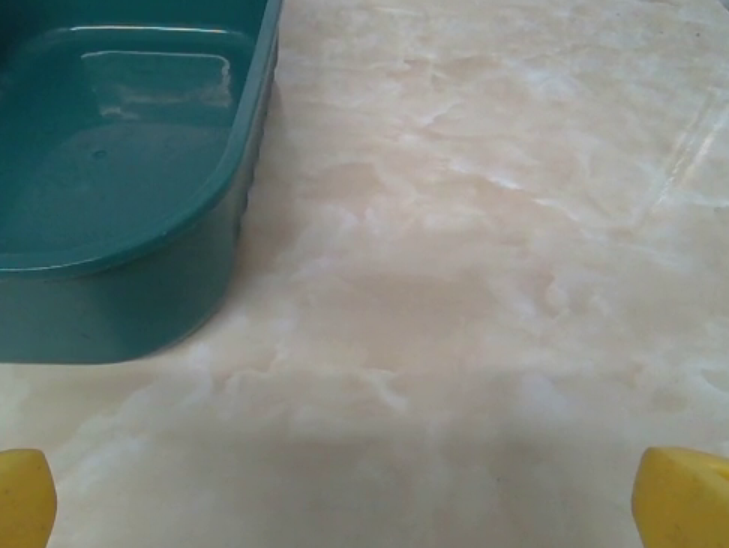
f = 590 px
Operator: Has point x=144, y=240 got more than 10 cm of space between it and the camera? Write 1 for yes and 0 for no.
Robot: 1
